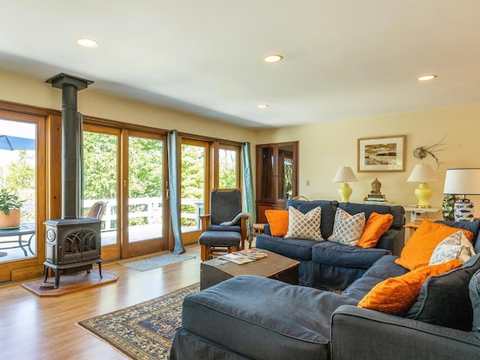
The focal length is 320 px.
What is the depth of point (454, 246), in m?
2.135
